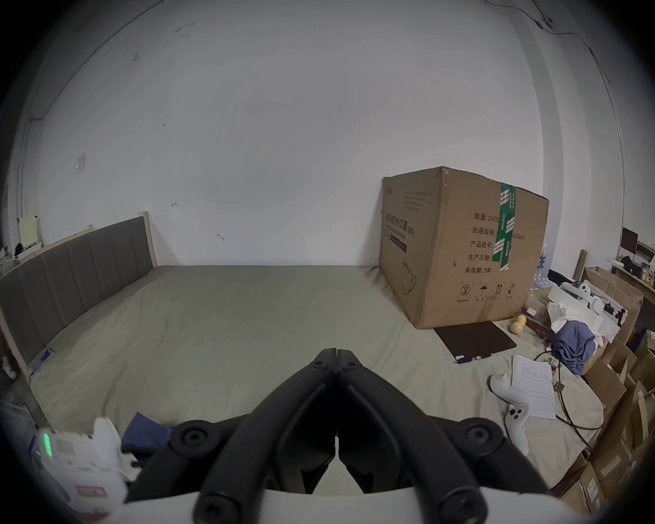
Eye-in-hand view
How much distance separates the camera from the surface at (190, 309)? Close to 26.1 in.
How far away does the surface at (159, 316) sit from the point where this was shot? About 23.2 in.
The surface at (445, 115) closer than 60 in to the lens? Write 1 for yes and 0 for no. 1
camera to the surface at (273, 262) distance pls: It's 45.8 in away.
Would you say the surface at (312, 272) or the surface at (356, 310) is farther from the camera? The surface at (312, 272) is the more distant one.
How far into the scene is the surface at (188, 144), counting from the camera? Close to 35.9 in.
